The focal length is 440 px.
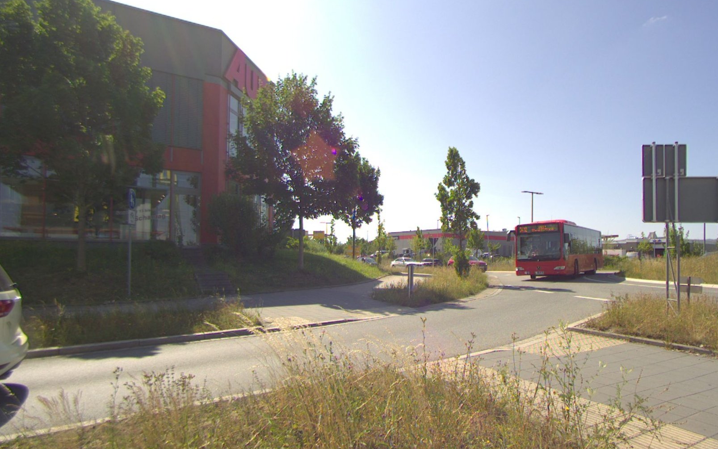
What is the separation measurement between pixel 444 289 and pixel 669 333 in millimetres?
8292

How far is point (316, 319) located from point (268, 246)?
1310 centimetres

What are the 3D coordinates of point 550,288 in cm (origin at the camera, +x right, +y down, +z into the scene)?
(693, 224, 1543)

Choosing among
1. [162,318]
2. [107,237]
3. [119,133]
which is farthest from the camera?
[107,237]

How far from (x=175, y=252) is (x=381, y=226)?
27.8 m

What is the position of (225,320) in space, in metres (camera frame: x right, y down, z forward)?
(-2.72, 1.90, 9.17)

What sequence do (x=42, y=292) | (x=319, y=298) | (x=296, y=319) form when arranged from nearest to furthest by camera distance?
(x=42, y=292), (x=296, y=319), (x=319, y=298)

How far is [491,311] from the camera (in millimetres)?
10308

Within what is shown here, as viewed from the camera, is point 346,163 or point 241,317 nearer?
point 241,317

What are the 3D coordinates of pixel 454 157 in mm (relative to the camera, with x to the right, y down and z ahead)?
(4496, -2998, 20525)

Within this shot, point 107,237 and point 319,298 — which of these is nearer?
point 319,298

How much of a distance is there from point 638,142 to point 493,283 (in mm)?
10545

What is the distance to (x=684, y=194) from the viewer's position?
855cm

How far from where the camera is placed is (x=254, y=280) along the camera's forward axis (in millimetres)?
16424

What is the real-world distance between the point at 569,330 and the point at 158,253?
16.3 meters

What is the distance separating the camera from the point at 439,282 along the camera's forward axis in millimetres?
15231

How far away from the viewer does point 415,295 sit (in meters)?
13.3

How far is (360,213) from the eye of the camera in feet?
106

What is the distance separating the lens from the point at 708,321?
6.30 m

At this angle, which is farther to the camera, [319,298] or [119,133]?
[119,133]

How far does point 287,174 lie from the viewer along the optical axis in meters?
17.0

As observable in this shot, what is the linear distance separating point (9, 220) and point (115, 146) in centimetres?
1133

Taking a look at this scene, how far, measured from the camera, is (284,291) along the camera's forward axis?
48.4 feet
